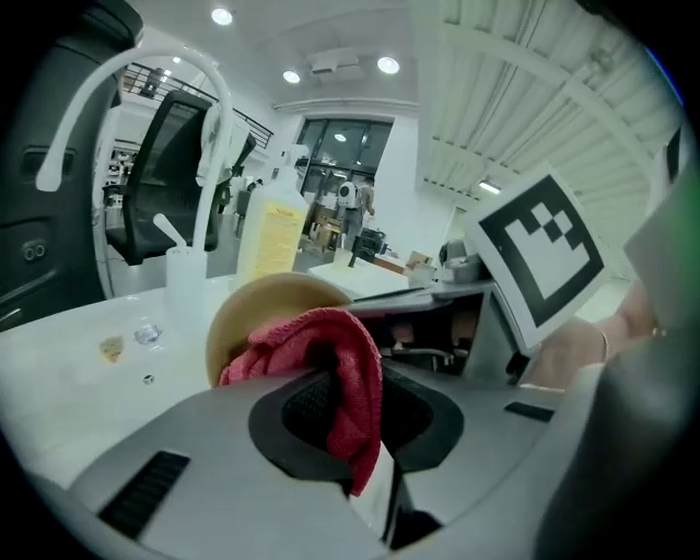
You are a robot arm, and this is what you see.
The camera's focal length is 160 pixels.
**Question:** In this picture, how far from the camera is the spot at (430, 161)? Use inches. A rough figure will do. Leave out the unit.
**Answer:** 114

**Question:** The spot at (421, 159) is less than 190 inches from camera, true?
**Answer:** yes

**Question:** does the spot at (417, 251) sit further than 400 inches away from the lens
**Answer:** no

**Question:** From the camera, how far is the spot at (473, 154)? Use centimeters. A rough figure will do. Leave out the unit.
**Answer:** 207

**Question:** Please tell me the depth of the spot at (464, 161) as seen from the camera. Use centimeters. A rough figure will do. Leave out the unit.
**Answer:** 238

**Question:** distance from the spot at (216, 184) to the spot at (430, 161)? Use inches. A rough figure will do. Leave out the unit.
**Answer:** 161

